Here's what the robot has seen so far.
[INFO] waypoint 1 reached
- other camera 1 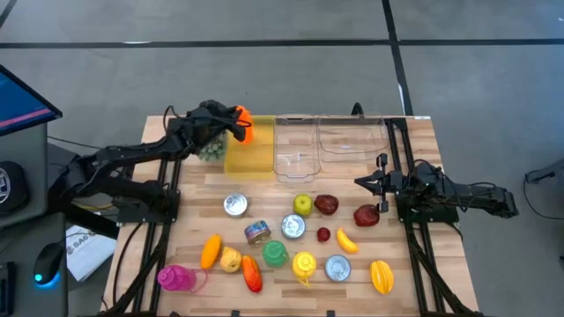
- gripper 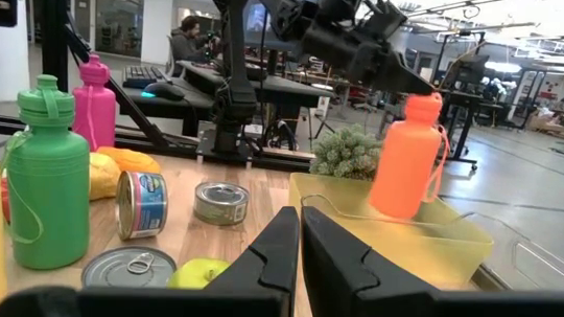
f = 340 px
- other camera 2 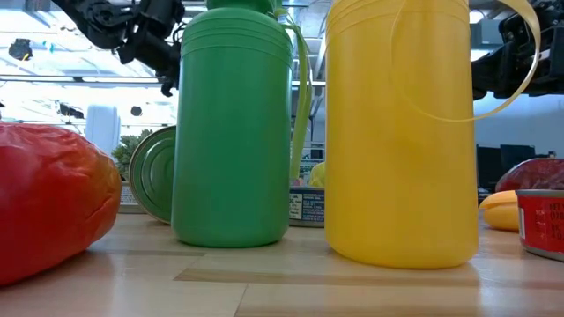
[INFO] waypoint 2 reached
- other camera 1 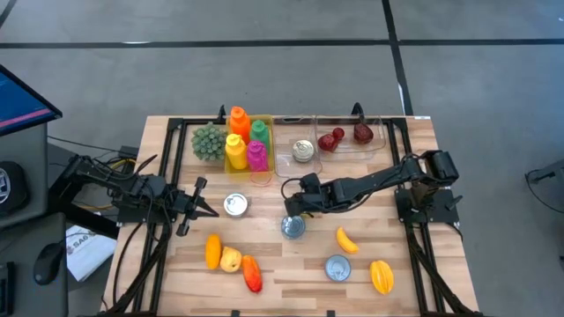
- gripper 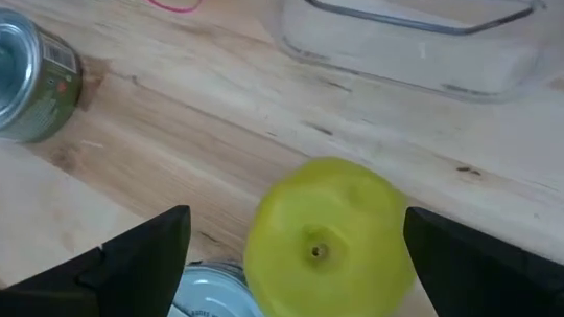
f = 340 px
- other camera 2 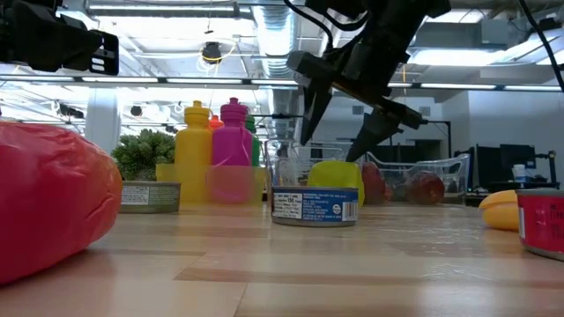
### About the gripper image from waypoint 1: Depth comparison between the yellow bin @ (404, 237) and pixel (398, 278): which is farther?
The yellow bin @ (404, 237).

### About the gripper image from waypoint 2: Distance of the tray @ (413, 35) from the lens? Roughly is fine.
Approx. 190 mm.

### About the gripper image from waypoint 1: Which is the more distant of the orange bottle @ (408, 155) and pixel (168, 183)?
Pixel (168, 183).

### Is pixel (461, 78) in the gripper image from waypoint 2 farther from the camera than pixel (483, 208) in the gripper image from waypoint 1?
No.

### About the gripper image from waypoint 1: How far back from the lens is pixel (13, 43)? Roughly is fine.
Approx. 3309 mm.

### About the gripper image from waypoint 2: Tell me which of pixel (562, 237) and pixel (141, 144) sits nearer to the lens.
Pixel (562, 237).

